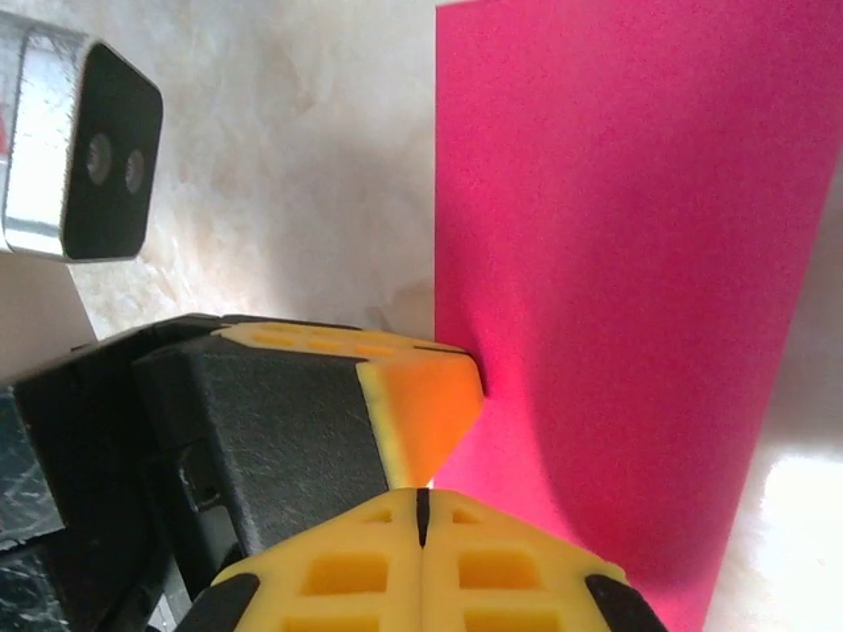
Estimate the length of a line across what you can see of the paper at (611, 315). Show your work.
True size ≈ 8.2 cm
Edge pixels: (436, 315), (790, 315)
Size in pixels = 790 - 436 = 354 px
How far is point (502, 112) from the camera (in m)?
0.113
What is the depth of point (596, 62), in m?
0.096
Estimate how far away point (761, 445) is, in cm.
9.5
